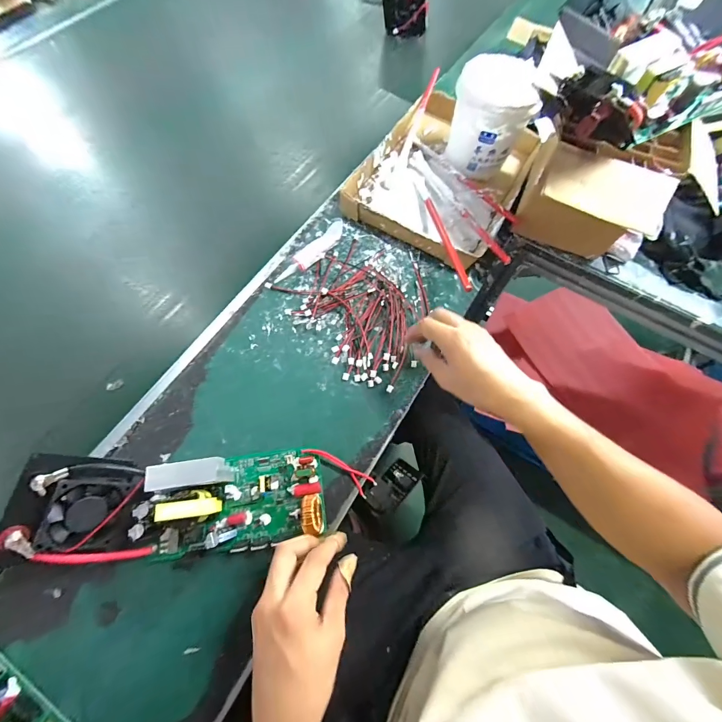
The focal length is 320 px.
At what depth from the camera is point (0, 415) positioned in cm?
101.1

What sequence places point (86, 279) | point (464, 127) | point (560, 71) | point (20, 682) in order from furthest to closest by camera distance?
point (86, 279)
point (464, 127)
point (560, 71)
point (20, 682)

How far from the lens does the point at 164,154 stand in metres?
1.413

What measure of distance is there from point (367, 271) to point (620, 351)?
828 mm

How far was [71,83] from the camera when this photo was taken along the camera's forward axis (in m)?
1.078

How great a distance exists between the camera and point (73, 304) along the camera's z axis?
3.942 feet

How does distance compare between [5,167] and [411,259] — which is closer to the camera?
[411,259]

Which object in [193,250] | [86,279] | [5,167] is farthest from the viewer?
[193,250]

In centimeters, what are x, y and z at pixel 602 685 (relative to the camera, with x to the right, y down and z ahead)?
(17.7, 23.7, 23.3)

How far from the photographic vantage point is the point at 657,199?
372mm

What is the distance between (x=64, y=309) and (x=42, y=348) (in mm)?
158

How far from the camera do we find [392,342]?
43.4 cm

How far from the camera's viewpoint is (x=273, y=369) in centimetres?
42.0

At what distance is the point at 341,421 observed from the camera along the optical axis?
0.401m

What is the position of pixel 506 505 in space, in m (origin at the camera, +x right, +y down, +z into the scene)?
(0.239, 0.238, 0.525)

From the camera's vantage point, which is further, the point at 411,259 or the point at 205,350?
the point at 411,259

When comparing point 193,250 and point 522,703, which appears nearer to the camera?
point 522,703

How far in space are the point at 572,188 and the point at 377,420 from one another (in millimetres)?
362

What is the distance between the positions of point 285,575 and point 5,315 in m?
1.322

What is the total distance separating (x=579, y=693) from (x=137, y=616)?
1.360 feet

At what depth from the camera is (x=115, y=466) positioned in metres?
0.336

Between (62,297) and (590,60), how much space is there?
1.654m

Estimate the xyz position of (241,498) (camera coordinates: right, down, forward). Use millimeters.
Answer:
(-136, 155, 361)
